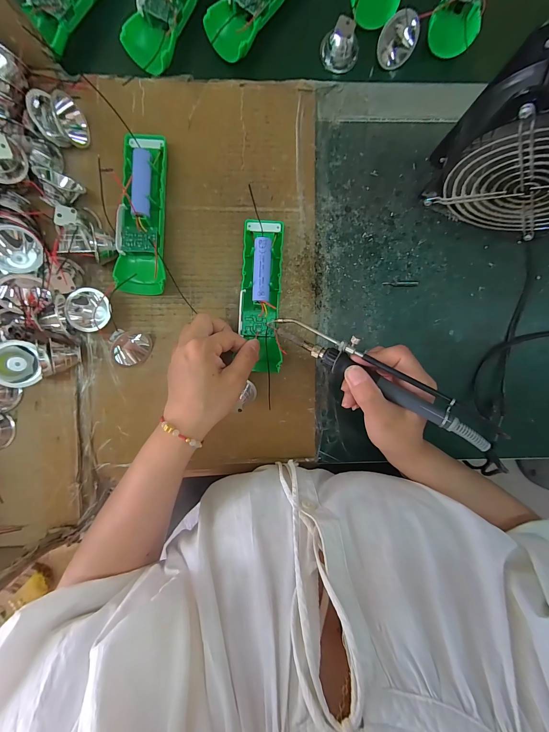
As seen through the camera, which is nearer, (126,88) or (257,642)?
(257,642)

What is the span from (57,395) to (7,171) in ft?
0.708

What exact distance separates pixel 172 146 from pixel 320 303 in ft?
0.750

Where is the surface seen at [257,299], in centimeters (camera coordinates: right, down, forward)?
(-1.8, -6.9, 29.9)

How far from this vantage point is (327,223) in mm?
325

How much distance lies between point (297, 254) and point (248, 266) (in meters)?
0.059

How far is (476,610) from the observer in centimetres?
17.4

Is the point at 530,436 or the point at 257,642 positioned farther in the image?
the point at 530,436

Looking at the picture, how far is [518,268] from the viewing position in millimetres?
326

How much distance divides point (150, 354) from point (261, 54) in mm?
377

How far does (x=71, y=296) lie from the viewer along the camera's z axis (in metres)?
0.287

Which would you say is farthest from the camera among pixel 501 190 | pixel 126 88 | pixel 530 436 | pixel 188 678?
pixel 530 436

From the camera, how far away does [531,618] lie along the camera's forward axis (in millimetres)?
151

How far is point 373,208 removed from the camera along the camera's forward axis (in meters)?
0.325

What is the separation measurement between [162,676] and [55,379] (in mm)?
276

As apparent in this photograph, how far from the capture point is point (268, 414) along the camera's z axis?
1.096 feet

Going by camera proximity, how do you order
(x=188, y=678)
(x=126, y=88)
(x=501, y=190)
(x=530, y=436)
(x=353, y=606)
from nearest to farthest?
(x=188, y=678) < (x=353, y=606) < (x=501, y=190) < (x=126, y=88) < (x=530, y=436)

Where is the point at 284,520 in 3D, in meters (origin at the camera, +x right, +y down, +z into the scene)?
(0.008, 0.123, 0.231)

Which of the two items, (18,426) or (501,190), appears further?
(18,426)

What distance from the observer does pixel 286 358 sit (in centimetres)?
33.2

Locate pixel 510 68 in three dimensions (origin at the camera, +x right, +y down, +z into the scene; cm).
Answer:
(17.1, -21.6, 21.0)

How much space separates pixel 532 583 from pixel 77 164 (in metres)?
0.514

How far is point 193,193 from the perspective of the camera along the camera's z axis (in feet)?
1.024
